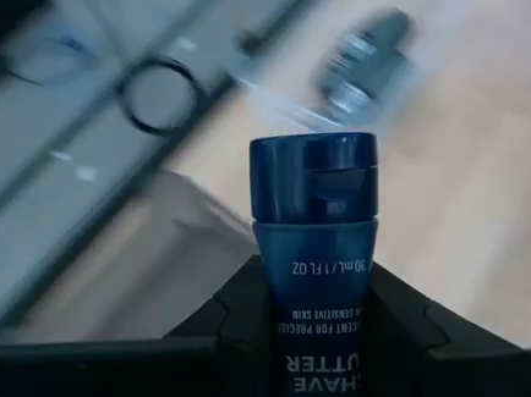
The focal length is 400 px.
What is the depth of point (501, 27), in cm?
43.5
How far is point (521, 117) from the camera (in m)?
0.379
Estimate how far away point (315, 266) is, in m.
0.076
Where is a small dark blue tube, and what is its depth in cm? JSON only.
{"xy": [313, 170], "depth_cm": 7.4}
